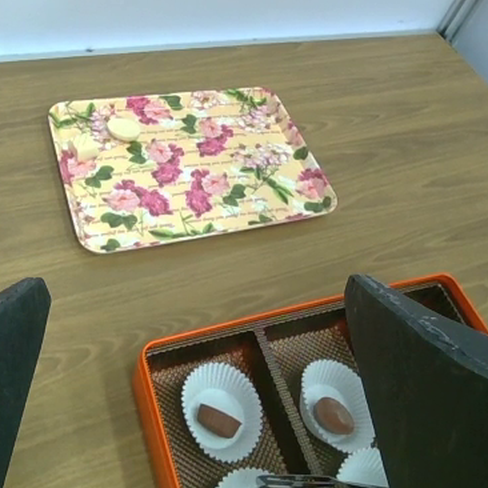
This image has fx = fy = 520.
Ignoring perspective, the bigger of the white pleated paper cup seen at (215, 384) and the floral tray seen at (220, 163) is the floral tray.
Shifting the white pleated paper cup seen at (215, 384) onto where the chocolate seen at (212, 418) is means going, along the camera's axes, 0.3 cm to the left, 2.3 cm down and 1.6 cm back.
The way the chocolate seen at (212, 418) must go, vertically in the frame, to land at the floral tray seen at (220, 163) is up.
